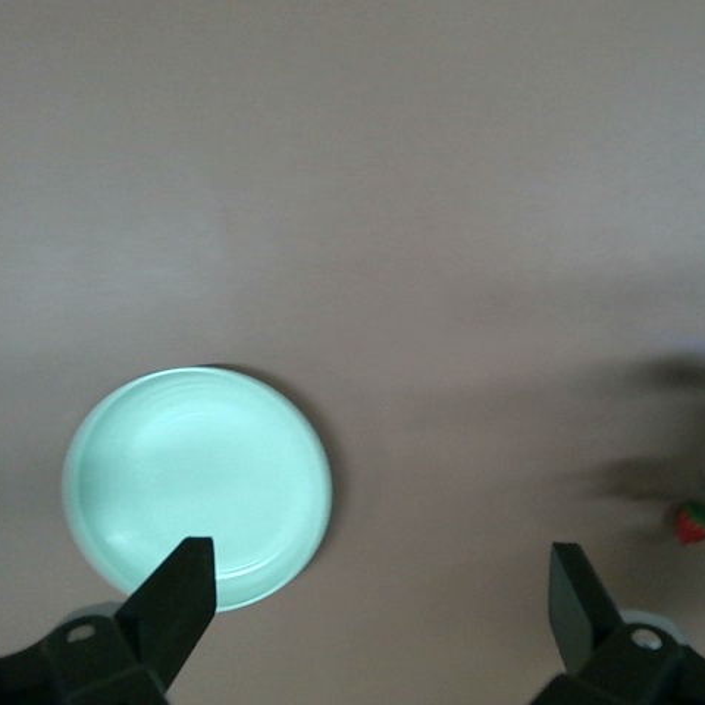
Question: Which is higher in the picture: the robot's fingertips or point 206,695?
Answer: the robot's fingertips

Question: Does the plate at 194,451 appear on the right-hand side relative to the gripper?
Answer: no

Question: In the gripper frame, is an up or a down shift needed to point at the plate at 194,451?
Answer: down

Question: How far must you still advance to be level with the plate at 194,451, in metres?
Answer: 0.292

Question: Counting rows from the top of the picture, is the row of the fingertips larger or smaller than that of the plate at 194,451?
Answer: larger

